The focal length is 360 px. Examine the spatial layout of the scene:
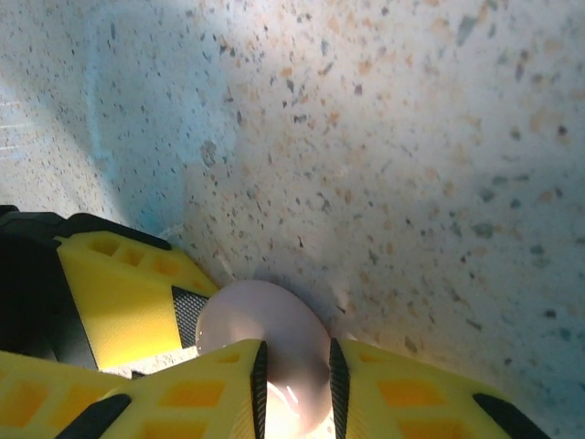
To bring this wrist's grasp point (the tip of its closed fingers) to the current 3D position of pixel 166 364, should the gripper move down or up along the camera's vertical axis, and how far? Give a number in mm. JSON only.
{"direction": "down", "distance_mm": 44}

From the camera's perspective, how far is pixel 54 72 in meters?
0.178

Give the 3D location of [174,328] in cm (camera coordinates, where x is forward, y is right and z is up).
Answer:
(13.1, -4.4, -3.9)

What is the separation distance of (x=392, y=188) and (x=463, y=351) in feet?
0.129

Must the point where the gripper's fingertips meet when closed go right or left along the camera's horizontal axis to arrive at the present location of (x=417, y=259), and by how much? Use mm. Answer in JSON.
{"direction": "right", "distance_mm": 26}

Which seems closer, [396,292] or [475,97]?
[475,97]

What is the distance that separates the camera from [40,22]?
0.560ft

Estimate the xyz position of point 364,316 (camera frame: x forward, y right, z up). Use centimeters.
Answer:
(9.4, 1.9, -2.5)

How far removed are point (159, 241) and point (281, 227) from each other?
0.065 metres

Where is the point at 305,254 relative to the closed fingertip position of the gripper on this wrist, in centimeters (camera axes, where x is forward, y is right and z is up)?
(0.8, 0.2, 2.6)

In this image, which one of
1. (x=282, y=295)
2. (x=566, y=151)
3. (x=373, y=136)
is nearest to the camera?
(x=566, y=151)

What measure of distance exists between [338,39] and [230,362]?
0.237ft

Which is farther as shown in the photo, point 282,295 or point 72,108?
point 72,108

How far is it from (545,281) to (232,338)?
0.075m

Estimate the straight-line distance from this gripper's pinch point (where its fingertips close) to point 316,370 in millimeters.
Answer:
6

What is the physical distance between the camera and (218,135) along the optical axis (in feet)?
0.362

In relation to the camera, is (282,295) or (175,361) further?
(175,361)

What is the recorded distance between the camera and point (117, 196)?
0.570 feet

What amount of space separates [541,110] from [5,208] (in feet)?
0.569

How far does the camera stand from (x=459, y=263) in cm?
7.3

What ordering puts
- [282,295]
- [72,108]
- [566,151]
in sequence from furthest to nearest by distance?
1. [72,108]
2. [282,295]
3. [566,151]

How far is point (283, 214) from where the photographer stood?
0.102 m

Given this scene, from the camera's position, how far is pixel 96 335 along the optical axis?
0.132 metres

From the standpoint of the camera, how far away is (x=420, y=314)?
83 mm

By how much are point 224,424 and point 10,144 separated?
320mm

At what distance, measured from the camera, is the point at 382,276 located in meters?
0.087

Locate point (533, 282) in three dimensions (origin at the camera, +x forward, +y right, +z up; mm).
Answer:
(65, 44, -11)
